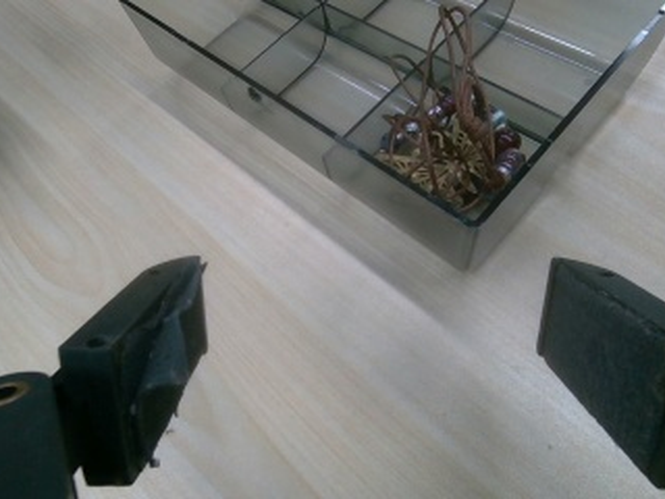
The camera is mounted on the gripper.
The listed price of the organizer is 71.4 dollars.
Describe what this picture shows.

A clear, smoky-grey divided organizer sits on a pale wood-grain surface with a tangle of brown cord, beads and gold-coloured pieces in one corner compartment, and two dark gripper fingers are in the foreground.

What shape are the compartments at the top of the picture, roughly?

Roughly rectangular

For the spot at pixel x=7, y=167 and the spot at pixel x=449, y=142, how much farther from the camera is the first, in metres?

0.060 m.

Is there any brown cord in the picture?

Yes, there is.

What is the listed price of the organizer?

The listed price of the organizer is 71.4 dollars.

